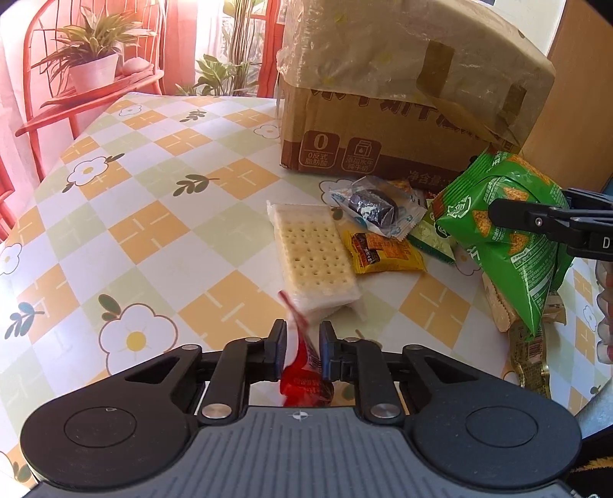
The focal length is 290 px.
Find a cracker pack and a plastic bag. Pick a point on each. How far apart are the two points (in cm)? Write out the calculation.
Cracker pack: pixel (526, 265), depth ≈ 15.1 cm
Plastic bag: pixel (386, 210), depth ≈ 23.2 cm
Gap in the image plane ≈ 9.4 cm
Depth gap = 23.2 - 15.1 = 8.1 cm
Distance = sqrt(gap in the image plane^2 + depth gap^2) = sqrt(9.4^2 + 8.1^2) = 12.4 cm
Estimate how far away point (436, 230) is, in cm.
25.0
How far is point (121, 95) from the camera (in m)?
0.575
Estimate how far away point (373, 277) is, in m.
0.222
